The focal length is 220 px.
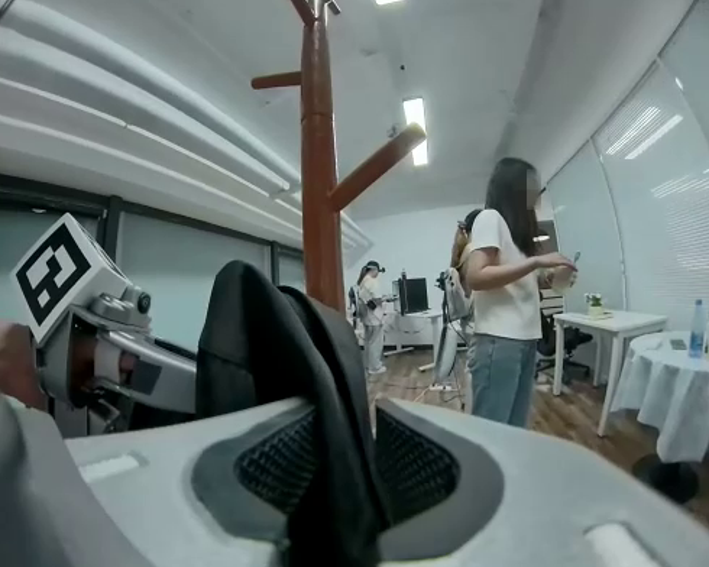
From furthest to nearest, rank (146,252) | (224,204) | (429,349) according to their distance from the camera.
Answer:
1. (429,349)
2. (224,204)
3. (146,252)

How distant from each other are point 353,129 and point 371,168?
3.436 m

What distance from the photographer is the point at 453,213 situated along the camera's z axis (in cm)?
390.1

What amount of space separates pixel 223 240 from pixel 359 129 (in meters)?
2.458

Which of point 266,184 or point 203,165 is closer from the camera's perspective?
point 203,165

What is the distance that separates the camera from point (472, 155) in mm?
3559

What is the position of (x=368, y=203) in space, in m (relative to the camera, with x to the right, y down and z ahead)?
(0.297, -1.700, 4.485)

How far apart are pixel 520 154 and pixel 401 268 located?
2987 millimetres

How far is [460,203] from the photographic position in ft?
12.676

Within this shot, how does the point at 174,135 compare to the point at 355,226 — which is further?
the point at 355,226

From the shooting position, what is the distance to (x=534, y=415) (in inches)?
54.39

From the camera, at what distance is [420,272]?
159.38 inches

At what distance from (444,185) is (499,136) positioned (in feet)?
4.451

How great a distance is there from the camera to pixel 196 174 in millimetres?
1301

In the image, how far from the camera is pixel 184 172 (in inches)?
48.09

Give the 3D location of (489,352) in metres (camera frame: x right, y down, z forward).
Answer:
(0.508, 0.252, 0.726)

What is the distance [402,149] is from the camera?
153mm

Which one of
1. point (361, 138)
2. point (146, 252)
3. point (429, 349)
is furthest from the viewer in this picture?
point (429, 349)

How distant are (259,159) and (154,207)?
0.901 meters

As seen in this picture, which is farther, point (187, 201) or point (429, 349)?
point (429, 349)

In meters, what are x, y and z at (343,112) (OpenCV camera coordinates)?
(-0.122, -2.265, 2.478)

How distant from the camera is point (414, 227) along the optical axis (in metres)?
4.141

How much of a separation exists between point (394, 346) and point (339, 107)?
3.877 meters
